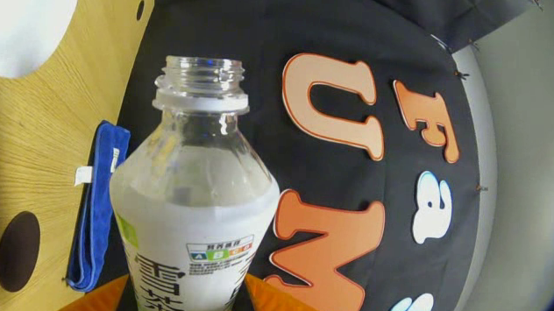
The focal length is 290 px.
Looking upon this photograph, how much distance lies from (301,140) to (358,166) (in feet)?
0.549

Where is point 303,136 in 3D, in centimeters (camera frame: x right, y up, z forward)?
(6.1, 4.8, 63.1)

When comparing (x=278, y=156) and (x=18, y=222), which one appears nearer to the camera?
(x=18, y=222)

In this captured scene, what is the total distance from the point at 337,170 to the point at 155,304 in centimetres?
58.8

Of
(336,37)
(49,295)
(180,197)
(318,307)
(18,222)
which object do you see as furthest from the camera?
(336,37)

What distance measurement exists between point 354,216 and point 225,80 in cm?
61.3

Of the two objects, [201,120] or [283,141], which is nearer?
[201,120]

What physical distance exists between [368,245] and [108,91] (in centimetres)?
66.3

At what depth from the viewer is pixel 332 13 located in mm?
728

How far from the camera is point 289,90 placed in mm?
647

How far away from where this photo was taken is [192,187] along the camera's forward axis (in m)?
0.068

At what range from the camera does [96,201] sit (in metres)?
0.363

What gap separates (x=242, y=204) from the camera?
72mm

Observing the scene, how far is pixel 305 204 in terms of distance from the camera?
59.1 cm

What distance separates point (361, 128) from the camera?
2.312ft

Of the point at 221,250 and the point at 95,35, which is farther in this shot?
the point at 95,35

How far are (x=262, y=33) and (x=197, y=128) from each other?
64.8 cm

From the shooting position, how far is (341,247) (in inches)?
23.38

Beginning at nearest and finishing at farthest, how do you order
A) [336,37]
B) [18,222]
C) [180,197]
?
[180,197], [18,222], [336,37]

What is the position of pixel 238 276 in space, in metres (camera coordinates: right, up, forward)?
(-0.010, -0.047, 0.089)

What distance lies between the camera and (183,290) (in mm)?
76

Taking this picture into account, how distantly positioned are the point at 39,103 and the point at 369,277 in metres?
0.736

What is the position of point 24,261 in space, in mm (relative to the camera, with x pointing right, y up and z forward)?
(-226, -121, 167)
